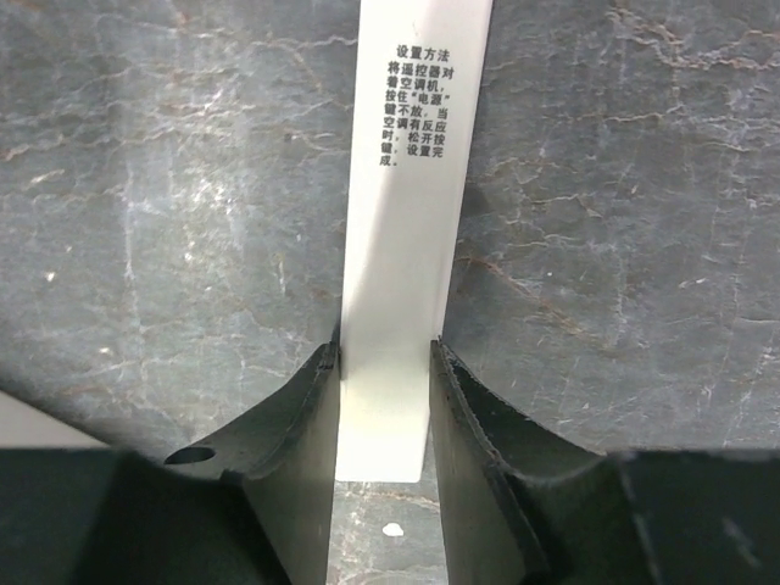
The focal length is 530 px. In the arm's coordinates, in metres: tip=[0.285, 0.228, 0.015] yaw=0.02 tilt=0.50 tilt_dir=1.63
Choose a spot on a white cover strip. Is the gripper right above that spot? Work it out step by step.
White cover strip: at (423, 35)
Where the gripper would land: (385, 350)
Offset right in the image ≈ 0.010 m
Offset up in the image ≈ 0.081 m
Image right, in the arm's axes = (cos(yaw), sin(yaw)) = (cos(0.02), sin(0.02)) = (1.000, 0.020)
Image up, in the arm's axes = (-sin(yaw), cos(yaw)) = (-0.020, 1.000)
Move = offset right × image right + offset up × image up = 0.010 × (1.000, 0.020) + 0.081 × (-0.020, 1.000) = (0.008, 0.081) m
New position = tip + move = (0.285, 0.228) + (0.008, 0.081) = (0.293, 0.309) m
Distance to move = √(0.008² + 0.081²) = 0.081 m
Lined up (within 0.02 m)? 0.081 ≥ 0.02, so no
